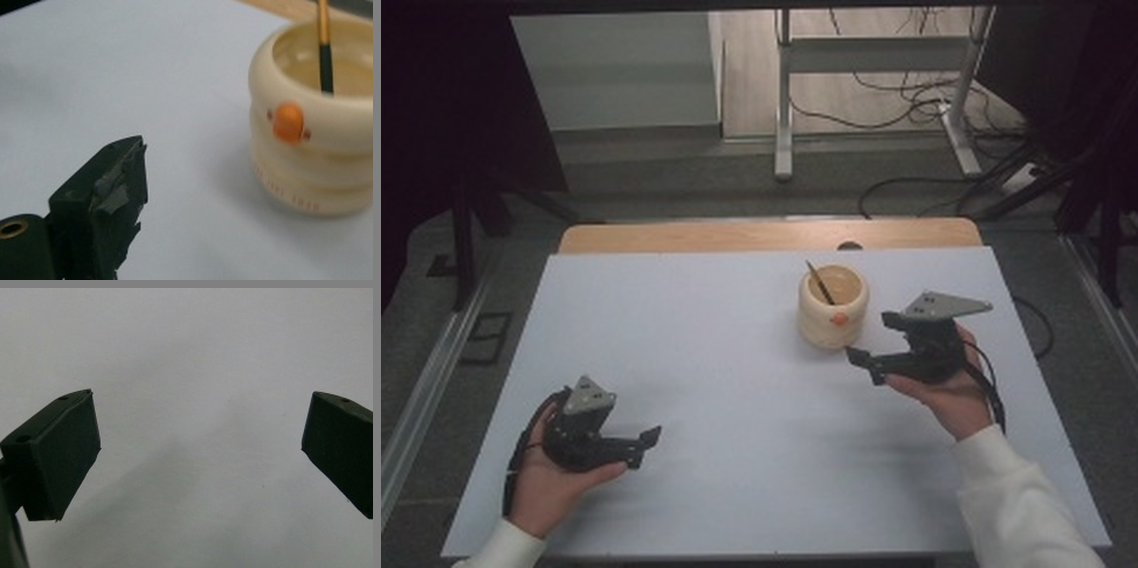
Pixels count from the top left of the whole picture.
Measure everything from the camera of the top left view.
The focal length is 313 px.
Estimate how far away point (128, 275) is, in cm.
19.9
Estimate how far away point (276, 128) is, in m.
0.164
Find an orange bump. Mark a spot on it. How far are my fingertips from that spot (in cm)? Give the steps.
Where the fingertips would meet: at (256, 158), depth ≈ 11.2 cm
Orange bump: at (289, 121), depth ≈ 15.4 cm
Ahead = object depth - fingertip depth = 15.4 - 11.2 = 4.2 cm
Right of the fingertips ≈ 1.9 cm
Down from the fingertips ≈ -1.6 cm
Distance = √(ahead² + right² + down²) = √(4.2² + 1.9² + (-1.6)²) = 4.9 cm
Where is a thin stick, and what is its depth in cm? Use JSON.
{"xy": [321, 33], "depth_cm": 19.7}
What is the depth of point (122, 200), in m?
0.081
